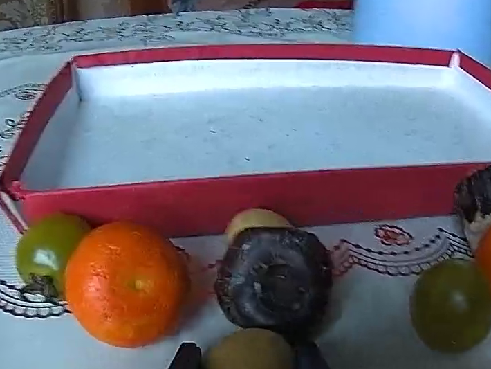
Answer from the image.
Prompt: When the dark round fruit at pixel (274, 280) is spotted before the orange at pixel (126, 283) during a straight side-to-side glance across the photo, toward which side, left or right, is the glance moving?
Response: left

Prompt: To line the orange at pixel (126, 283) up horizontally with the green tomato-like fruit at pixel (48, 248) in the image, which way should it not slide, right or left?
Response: right

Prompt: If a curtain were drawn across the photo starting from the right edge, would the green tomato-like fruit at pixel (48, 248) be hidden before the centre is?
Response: no

